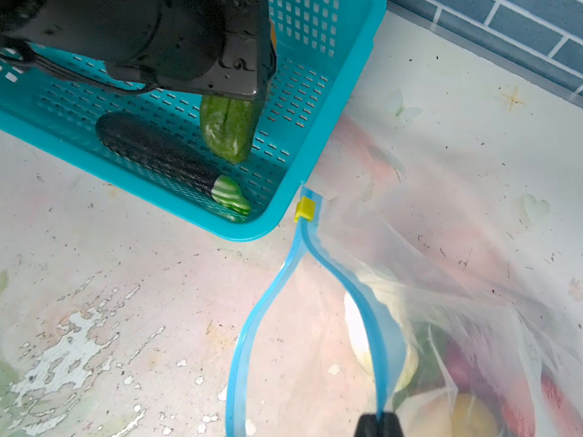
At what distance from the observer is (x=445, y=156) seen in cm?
37.8

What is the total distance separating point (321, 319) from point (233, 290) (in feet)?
0.310

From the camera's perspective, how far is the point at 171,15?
0.182 metres

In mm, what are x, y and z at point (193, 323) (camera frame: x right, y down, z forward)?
(-92, 99, 366)

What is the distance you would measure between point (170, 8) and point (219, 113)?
0.366 feet

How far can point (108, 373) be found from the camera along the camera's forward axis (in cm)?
36.5

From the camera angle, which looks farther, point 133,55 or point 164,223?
point 164,223

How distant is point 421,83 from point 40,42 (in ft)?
1.203

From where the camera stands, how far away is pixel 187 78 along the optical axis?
8.81 inches

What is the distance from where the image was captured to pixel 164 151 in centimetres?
37.1

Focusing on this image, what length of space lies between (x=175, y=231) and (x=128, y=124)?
105 mm

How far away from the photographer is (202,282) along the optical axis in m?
0.375

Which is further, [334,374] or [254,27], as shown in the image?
[334,374]

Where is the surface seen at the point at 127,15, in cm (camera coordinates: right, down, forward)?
(-6.5, -7.9, 16.9)

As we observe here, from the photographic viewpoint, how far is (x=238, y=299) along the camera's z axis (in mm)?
367

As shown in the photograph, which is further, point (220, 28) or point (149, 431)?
point (149, 431)

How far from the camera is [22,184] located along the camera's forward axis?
422 millimetres
